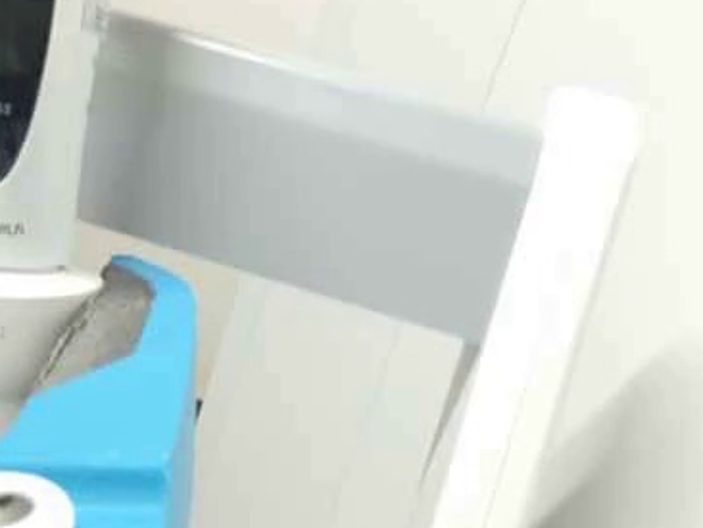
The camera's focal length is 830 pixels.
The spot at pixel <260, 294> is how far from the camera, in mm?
Approximately 472 mm
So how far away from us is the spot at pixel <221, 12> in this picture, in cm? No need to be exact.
Approximately 97 cm
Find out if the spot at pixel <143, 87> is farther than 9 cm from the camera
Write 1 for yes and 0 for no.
1
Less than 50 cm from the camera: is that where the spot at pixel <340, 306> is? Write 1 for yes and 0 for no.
1
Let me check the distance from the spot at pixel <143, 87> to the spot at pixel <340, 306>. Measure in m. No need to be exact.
Approximately 0.22 m
